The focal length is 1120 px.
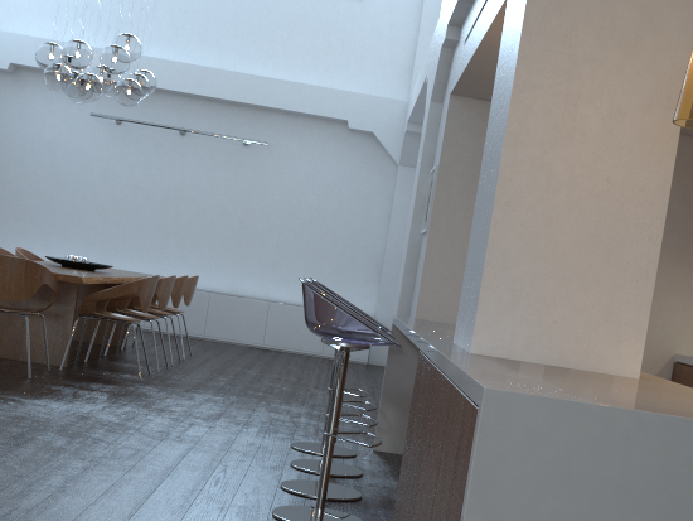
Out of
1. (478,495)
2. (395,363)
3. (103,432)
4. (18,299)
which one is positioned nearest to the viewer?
(478,495)

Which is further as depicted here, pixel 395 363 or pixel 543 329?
pixel 395 363

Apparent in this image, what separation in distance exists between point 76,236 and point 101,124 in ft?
4.75

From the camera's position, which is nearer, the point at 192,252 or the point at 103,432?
the point at 103,432

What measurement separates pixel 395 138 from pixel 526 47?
1044 centimetres

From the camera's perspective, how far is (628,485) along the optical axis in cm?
243

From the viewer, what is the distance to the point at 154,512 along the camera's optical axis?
4.50 metres

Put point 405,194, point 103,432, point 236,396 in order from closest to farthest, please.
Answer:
point 103,432 < point 236,396 < point 405,194

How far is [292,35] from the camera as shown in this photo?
47.8ft

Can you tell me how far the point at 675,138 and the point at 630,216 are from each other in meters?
0.31

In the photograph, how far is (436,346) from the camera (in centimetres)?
392

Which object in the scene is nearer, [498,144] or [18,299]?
[498,144]

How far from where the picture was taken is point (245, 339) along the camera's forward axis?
46.0 feet

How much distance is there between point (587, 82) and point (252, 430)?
3.93 metres

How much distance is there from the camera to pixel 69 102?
1453cm

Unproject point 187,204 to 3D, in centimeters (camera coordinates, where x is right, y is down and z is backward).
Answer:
(-201, -69, -1452)

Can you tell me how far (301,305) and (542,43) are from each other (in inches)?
408

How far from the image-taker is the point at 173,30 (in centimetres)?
1455

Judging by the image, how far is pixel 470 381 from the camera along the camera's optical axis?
270 cm

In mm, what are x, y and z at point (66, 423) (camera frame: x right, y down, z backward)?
(-1563, 913, -6352)

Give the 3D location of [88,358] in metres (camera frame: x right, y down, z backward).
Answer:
(-2.23, 0.86, -9.88)

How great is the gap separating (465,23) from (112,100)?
7.64m

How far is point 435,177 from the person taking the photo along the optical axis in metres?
8.41
